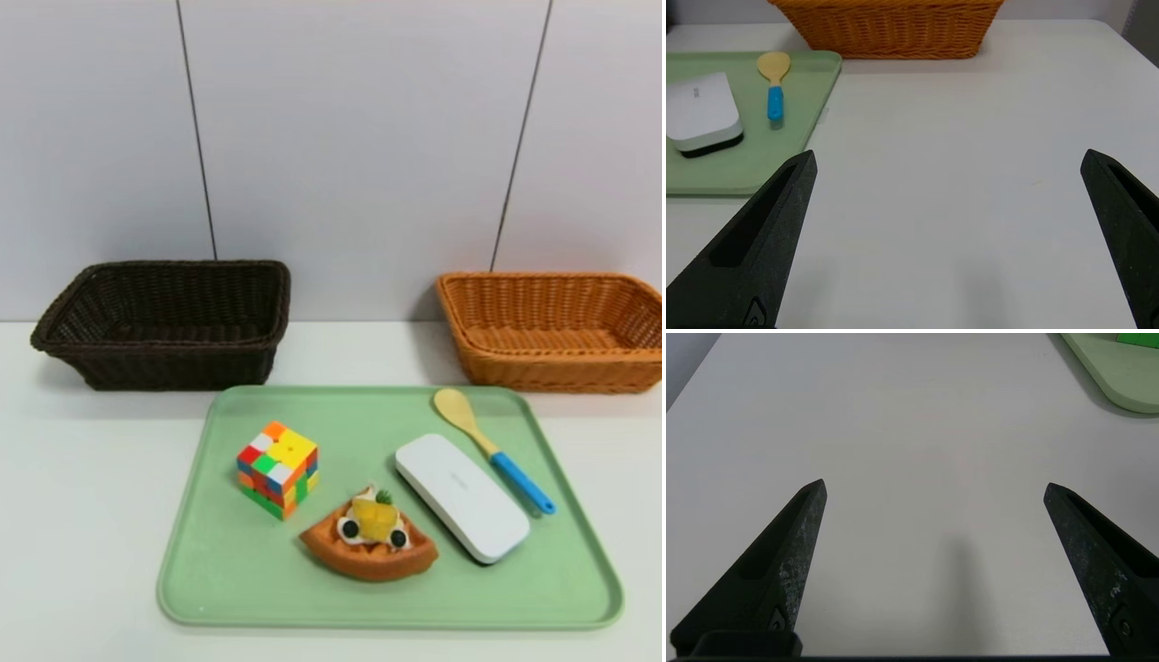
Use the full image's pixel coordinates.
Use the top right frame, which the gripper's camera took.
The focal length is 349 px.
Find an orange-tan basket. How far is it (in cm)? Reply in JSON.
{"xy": [893, 19], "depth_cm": 41.3}
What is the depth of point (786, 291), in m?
0.212
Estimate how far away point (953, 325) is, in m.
0.195
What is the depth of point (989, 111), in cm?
36.1
